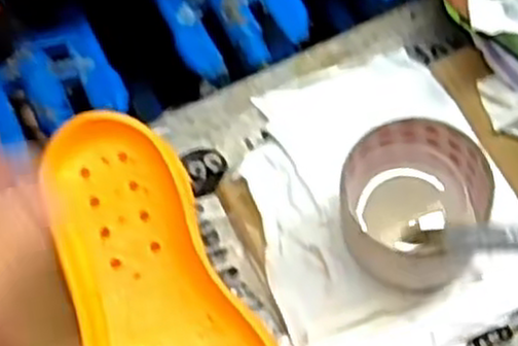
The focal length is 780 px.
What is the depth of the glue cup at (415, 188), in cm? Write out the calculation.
Opposite edges: (417, 118), (417, 293)
Real size: about 9.9 cm
Apparent size = 293 - 118 = 175 px
Depth = focal length * real size / apparent size = 780 * 9.9 / 175 = 44.1 cm
